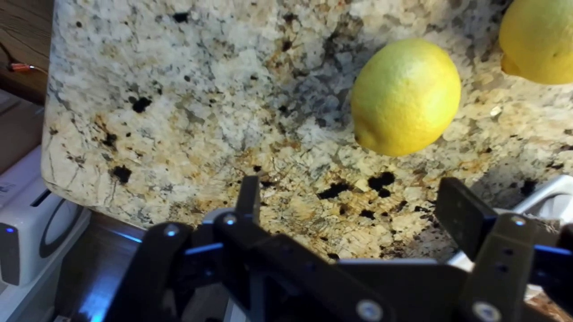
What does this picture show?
Two yellow lemons rest on a speckled granite countertop, with a black robotic gripper in the foreground and some white equipment near the edges.
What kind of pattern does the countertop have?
It has a mottled beige, cream and grey pattern with scattered black specks and blotches.
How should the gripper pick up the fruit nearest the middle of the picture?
Close the jaws gently around its sides, firmly enough that it doesn't roll away but without squashing it.
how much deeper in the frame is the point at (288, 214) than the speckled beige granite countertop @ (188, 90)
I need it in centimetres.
6.7
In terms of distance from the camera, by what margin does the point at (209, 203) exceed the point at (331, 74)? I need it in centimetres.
8.1
